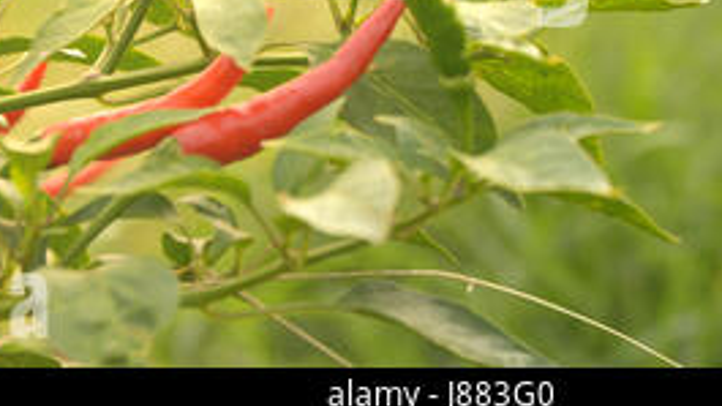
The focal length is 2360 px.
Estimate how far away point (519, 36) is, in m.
0.44
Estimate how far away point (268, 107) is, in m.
0.45
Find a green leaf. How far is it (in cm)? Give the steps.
Position in the image: (440, 325)
Edge pixels: (350, 290), (548, 363)
Span in pixels = √((548 − 350)² + (363 − 290)²) = 211 px
Real span ≈ 4.1 cm
Distance from the camera = focal length × real span ÷ span in pixels = 2360 × 4.1 ÷ 211 = 45.9 cm
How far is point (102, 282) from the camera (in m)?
0.41
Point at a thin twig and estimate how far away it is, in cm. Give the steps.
Position in the image: (491, 287)
Edge pixels: (279, 276), (682, 366)
Span in pixels = √((682 − 279)² + (366 − 276)²) = 413 px
Real span ≈ 8.4 cm
Distance from the camera = focal length × real span ÷ span in pixels = 2360 × 8.4 ÷ 413 = 48.0 cm
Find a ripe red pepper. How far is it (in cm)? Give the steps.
Position in the image: (268, 104)
Edge pixels: (47, 194), (401, 14)
Span in pixels = √((401 − 47)² + (194 − 14)²) = 397 px
Real span ≈ 7.5 cm
Distance from the camera = focal length × real span ÷ span in pixels = 2360 × 7.5 ÷ 397 = 44.6 cm
